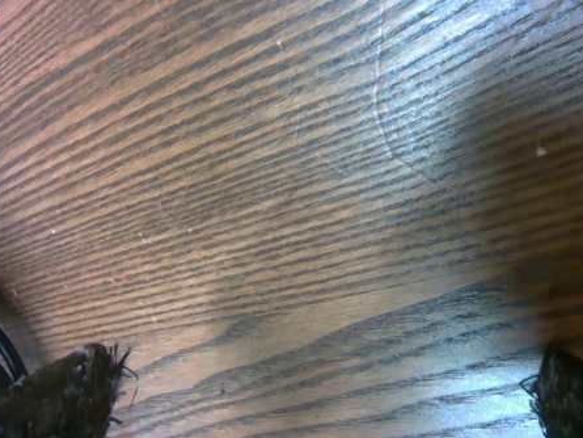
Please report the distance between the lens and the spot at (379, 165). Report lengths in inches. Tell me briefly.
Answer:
The z-distance from the camera to the spot at (379, 165) is 3.8 inches.
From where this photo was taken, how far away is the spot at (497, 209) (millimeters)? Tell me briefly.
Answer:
Measured from the camera, the spot at (497, 209) is 88 millimeters away.
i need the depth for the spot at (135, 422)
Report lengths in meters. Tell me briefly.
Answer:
From the viewpoint of this photo, the spot at (135, 422) is 0.169 meters away.
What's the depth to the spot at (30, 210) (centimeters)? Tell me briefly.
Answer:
From the viewpoint of this photo, the spot at (30, 210) is 16.3 centimeters away.
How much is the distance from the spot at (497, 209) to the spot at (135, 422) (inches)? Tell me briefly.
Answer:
The real-world distance between the spot at (497, 209) and the spot at (135, 422) is approximately 6.1 inches.
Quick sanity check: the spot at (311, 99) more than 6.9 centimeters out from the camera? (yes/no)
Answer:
yes
